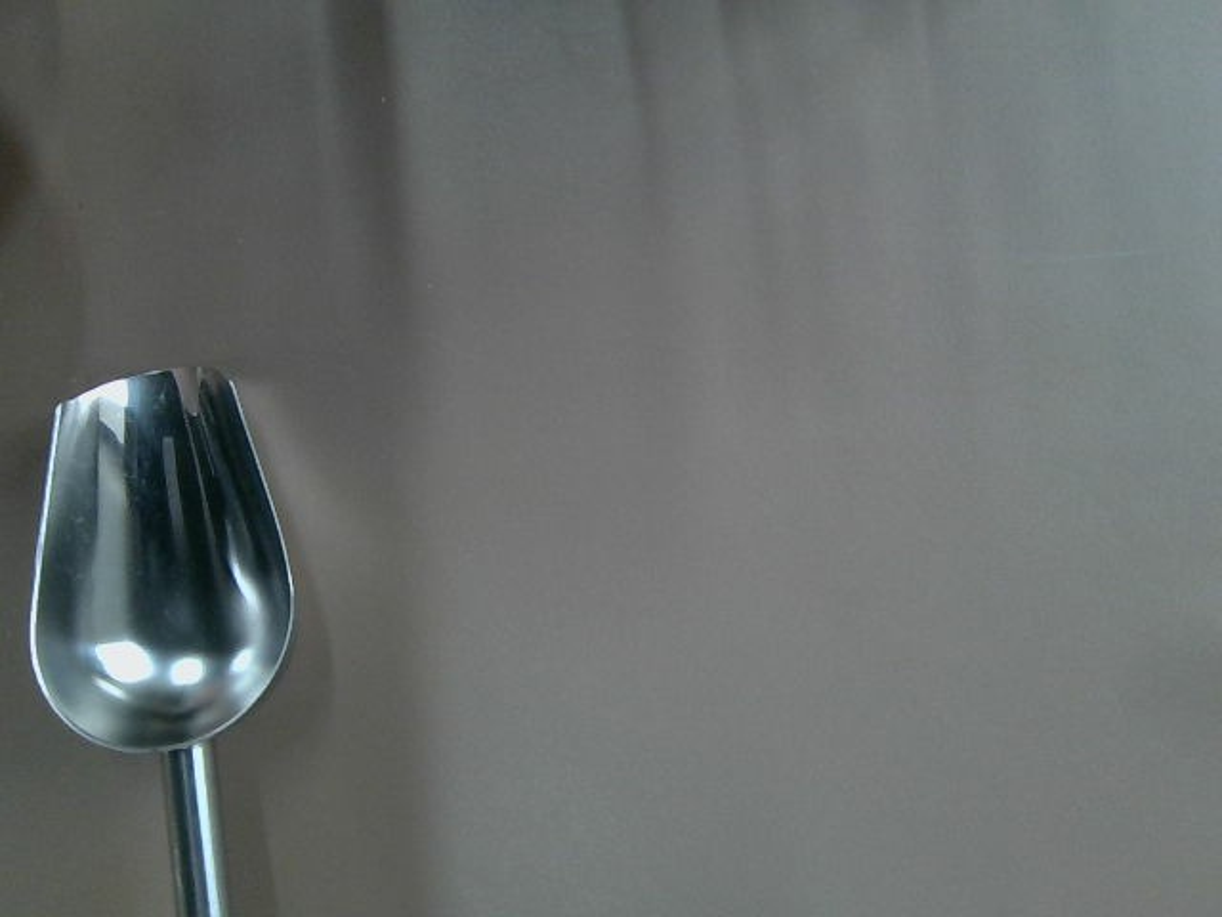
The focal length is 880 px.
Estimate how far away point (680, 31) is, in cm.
37.6
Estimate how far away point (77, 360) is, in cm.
36.7
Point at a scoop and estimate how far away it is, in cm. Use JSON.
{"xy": [163, 585], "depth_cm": 34.2}
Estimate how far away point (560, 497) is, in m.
0.37
